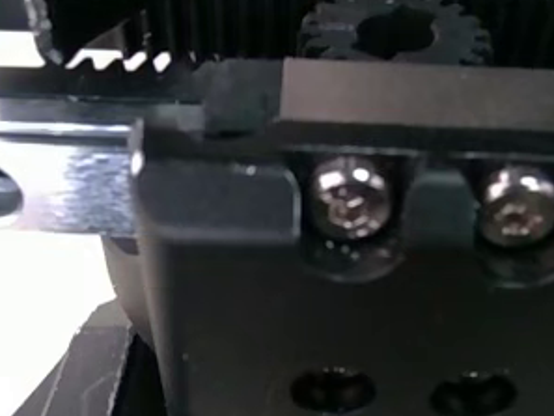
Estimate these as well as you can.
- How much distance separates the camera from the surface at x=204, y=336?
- Approximately 0.051 m
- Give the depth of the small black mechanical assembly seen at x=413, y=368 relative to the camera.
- Approximately 0.053 m
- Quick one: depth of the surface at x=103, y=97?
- Approximately 0.058 m
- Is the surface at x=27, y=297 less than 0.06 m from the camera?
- No
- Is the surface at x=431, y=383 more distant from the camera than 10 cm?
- No
